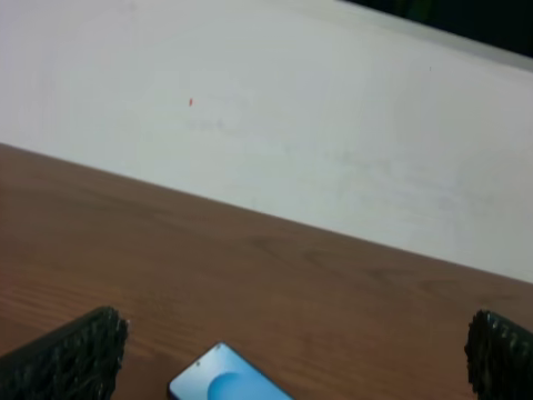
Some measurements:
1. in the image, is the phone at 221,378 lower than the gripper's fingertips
Yes.
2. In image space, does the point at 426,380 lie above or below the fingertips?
The point at 426,380 appears below the fingertips in the camera image.
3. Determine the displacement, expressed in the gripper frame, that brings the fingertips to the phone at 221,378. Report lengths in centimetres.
Travel 7.5cm left, 23.3cm down and 16.3cm forward.
